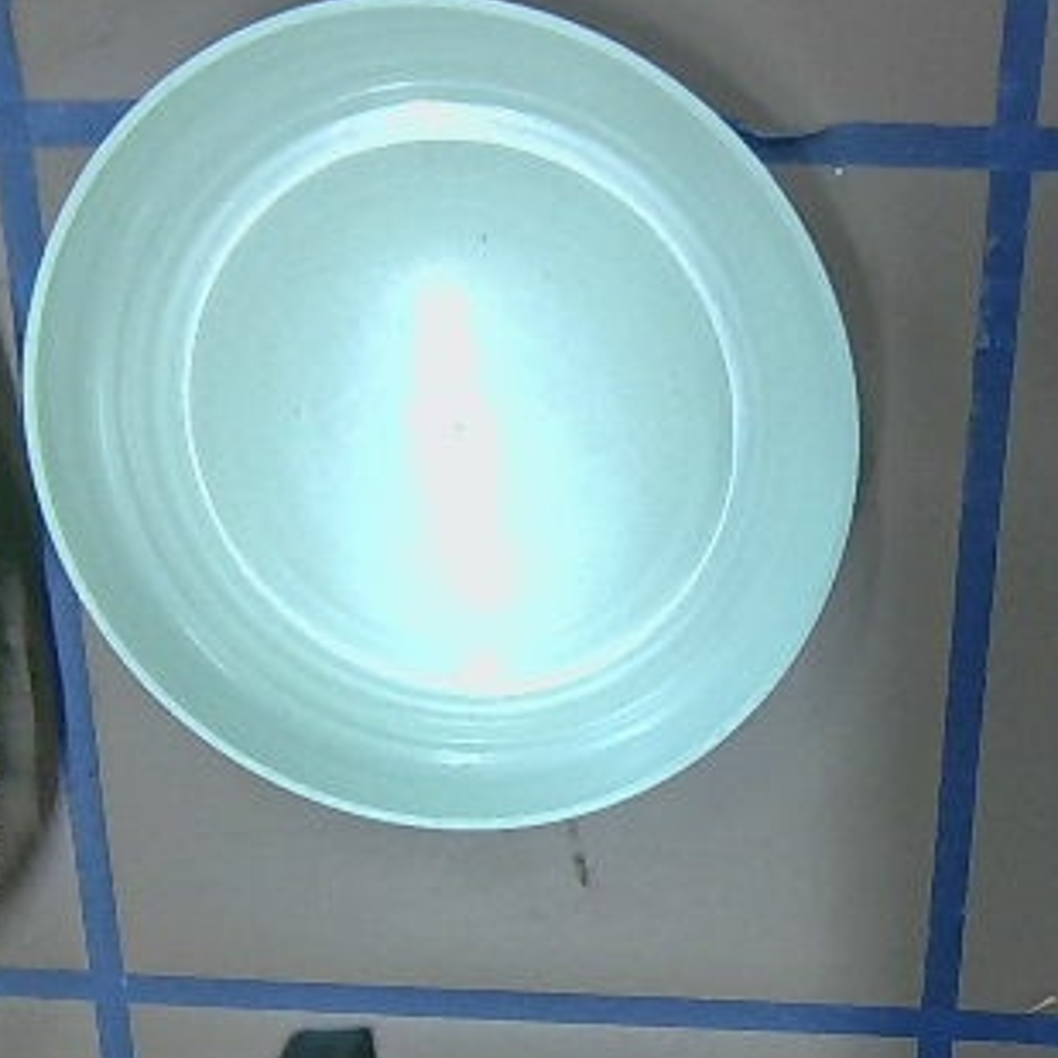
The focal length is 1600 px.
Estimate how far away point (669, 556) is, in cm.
40.0
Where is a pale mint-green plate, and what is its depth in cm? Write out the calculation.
Pixel: (446, 412)
Edge pixels: (60, 220), (822, 601)
Size in the image = √((822 - 60)² + (601 - 220)²) = 852 px
True size ≈ 19.5 cm
Depth = focal length × true size / size in the image = 1600 × 19.5 / 852 = 36.6 cm
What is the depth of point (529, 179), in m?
0.372
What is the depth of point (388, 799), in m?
0.407
